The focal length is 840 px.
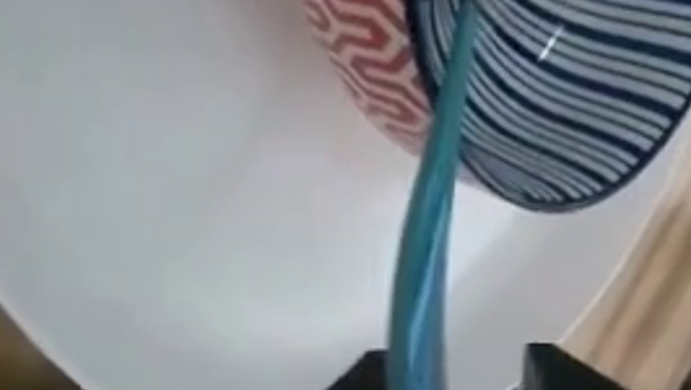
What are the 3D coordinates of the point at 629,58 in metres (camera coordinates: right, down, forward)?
(0.069, -0.033, 0.203)

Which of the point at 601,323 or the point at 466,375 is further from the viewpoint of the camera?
the point at 601,323

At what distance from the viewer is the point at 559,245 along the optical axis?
26.9cm

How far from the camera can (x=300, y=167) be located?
0.200m

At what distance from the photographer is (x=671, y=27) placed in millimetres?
203

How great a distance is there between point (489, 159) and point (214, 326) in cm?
7.3

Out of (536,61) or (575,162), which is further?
(536,61)

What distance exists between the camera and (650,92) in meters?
0.197

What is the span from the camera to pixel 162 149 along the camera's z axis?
0.562 ft

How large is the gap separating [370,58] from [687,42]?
97 millimetres

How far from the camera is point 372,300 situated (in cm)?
23.0

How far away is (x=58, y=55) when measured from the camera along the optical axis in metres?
0.150

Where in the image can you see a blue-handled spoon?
(435,206)

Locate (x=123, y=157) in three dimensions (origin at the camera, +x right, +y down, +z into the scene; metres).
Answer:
(-0.042, -0.007, 0.164)

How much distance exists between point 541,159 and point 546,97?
0.026m

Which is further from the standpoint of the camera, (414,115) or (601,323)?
(601,323)

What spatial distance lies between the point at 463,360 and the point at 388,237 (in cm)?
4.4

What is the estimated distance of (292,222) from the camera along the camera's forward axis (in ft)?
0.664
